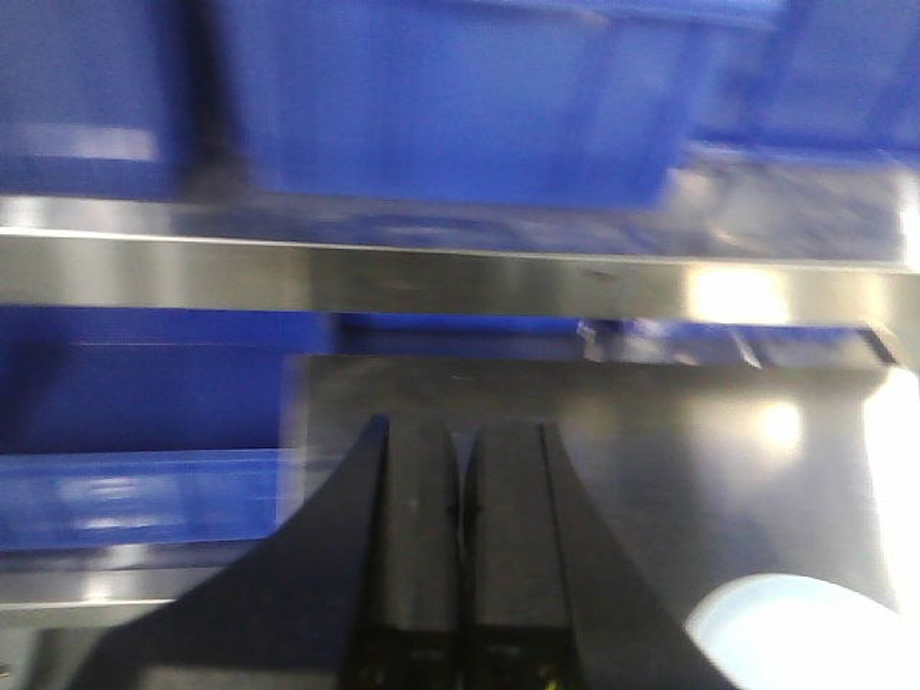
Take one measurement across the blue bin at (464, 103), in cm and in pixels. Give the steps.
Actual span: about 28.9 cm
Edge pixels: (235, 103), (700, 103)
Apparent span = 700 - 235 = 465 px
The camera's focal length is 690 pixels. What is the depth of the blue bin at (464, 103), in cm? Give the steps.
Distance from the camera = focal length * actual span / apparent span = 690 * 28.9 / 465 = 42.9 cm
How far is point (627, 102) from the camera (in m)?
0.442
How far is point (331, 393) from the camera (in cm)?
49.0
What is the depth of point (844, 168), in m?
0.611
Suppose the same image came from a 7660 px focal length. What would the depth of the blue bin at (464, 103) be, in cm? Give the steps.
Distance from the camera = focal length * actual span / apparent span = 7660 * 28.9 / 465 = 476.1 cm
